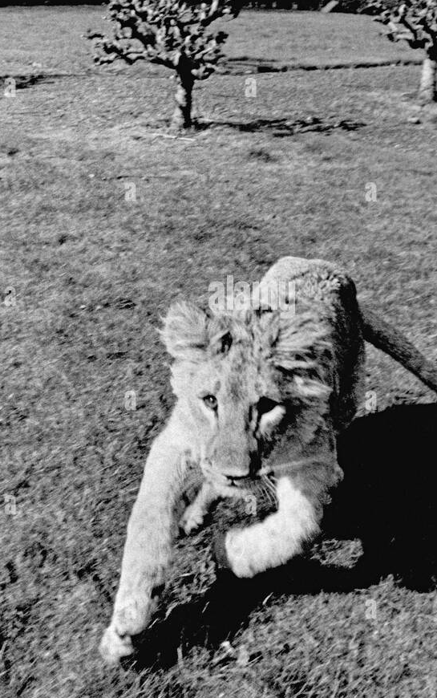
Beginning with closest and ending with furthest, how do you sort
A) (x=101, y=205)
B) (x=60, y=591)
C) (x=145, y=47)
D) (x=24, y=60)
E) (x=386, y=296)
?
(x=60, y=591) → (x=386, y=296) → (x=101, y=205) → (x=145, y=47) → (x=24, y=60)

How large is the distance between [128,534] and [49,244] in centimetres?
541

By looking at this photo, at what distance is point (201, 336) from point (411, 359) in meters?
2.19

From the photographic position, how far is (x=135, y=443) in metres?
5.31

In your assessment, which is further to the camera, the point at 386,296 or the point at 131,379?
the point at 386,296

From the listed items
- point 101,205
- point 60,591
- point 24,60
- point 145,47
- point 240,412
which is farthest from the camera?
point 24,60

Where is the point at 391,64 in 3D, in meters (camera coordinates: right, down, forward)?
(4.06, -6.67, 19.37)

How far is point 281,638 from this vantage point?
3.94 meters

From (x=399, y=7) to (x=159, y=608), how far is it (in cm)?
1367

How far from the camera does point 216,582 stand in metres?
4.28

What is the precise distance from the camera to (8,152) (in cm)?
1179

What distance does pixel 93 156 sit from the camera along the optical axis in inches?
461

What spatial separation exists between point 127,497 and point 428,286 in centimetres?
415

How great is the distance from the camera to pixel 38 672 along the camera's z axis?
3727 mm

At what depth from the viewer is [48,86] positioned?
1603 cm

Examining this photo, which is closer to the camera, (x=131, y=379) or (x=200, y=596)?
(x=200, y=596)

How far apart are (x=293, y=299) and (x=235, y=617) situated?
1614 mm

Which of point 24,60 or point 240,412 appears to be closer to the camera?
point 240,412

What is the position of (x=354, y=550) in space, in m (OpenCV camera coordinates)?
(0.73, 1.09, 4.49)

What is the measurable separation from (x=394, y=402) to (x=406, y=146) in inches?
306

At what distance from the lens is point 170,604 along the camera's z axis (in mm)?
4136

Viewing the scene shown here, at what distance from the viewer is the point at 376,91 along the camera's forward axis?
52.9 feet

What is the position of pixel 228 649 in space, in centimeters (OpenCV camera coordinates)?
(5, 138, 388)
